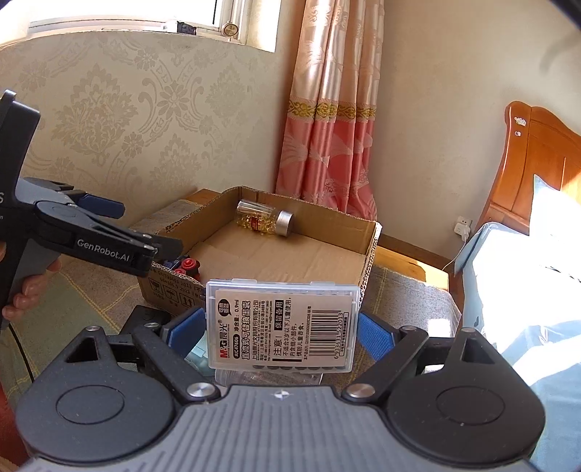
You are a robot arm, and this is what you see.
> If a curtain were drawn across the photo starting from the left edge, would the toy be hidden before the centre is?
Yes.
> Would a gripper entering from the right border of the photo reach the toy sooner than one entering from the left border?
No.
